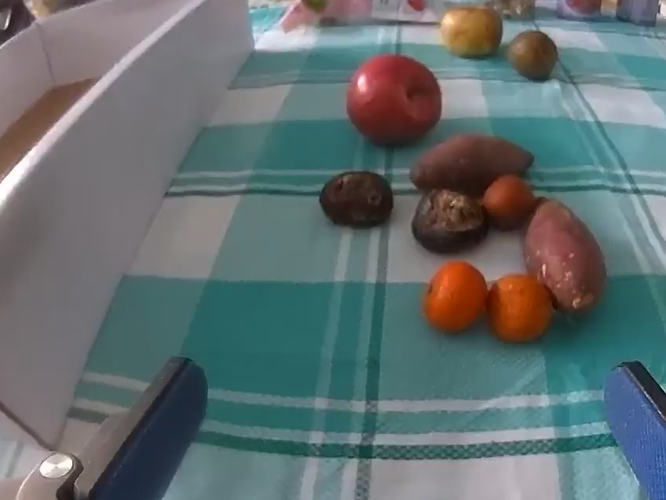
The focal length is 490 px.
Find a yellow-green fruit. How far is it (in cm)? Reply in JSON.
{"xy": [471, 32], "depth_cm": 46.2}
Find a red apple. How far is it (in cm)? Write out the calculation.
Position in the image: (393, 93)
Opposite edges: (346, 101), (440, 101)
Size in pixels = 440 − 346 = 94 px
True size ≈ 6.8 cm
Depth = focal length × true size / size in pixels = 490 × 6.8 / 94 = 35.4 cm
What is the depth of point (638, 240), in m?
0.27
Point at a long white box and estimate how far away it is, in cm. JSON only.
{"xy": [70, 138], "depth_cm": 20.7}
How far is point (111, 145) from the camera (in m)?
0.25
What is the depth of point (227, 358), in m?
0.22
